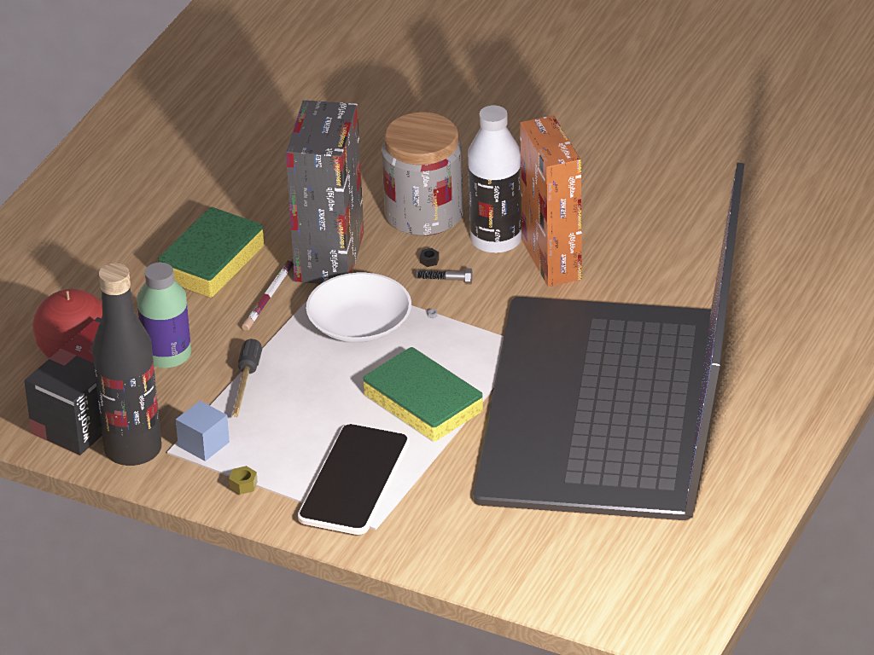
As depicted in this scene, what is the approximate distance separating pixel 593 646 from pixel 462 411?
351 mm

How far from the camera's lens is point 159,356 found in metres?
3.829

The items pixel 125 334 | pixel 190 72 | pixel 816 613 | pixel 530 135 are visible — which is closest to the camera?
pixel 125 334

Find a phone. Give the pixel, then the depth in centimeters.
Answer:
(353, 479), 367.6 centimeters

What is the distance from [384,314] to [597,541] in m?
0.419

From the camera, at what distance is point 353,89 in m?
4.220

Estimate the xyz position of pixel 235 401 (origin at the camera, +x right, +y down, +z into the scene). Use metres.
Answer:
(-0.210, 0.077, 3.769)

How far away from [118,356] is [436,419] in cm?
33.9

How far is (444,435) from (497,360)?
0.442ft

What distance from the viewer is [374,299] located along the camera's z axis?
390.3 cm

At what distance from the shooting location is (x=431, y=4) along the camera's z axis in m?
4.350

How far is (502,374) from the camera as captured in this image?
12.451ft

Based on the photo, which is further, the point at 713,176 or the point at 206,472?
the point at 713,176

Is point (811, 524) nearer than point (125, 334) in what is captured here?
No

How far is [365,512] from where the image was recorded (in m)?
3.637

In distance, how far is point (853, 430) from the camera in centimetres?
373.2

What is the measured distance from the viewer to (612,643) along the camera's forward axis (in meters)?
3.498

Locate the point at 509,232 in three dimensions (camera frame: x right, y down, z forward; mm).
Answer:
(79, -104, 3961)
